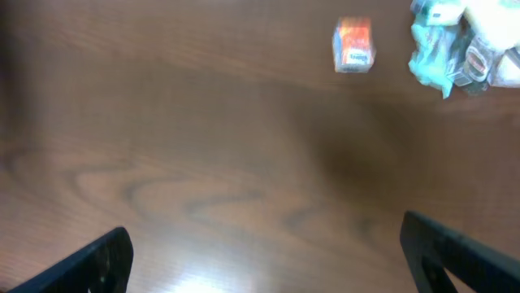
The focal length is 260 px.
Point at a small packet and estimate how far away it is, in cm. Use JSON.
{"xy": [353, 48], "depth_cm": 41.0}
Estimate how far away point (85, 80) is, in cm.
44.8
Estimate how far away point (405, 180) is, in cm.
37.1
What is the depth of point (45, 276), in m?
0.06
